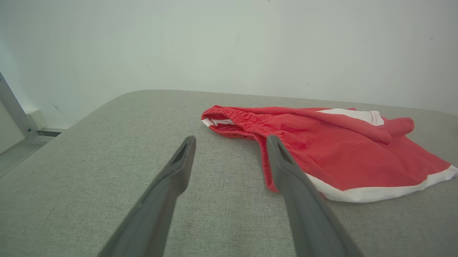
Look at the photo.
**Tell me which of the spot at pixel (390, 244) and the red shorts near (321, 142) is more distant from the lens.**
The red shorts near (321, 142), I'd say.

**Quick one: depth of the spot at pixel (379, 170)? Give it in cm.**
Approximately 22.5 centimeters.

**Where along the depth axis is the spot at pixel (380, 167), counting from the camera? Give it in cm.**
The depth is 22.6 centimeters.

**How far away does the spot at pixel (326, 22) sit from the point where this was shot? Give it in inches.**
Roughly 21.4 inches.

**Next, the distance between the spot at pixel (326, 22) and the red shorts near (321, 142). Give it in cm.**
My estimate is 50.1 centimeters.

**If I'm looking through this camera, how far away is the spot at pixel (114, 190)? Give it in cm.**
Depth: 21.2 centimeters.

